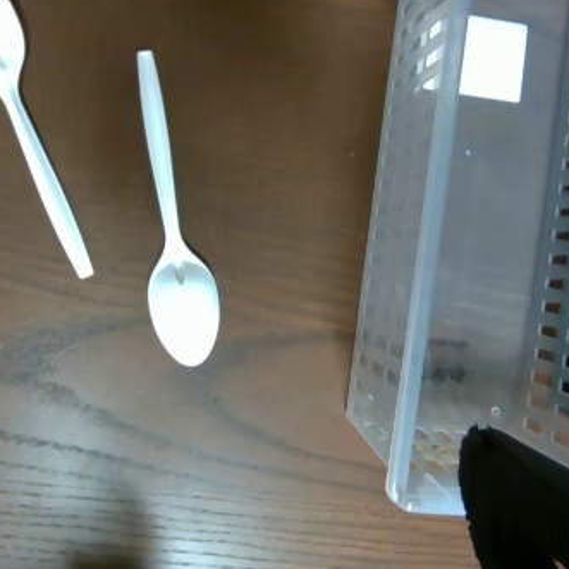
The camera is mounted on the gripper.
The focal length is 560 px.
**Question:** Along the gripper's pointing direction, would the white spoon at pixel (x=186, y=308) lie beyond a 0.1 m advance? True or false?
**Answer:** True

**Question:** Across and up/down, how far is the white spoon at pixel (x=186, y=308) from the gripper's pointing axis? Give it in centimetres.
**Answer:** Left by 1.1 cm, then down by 8.3 cm

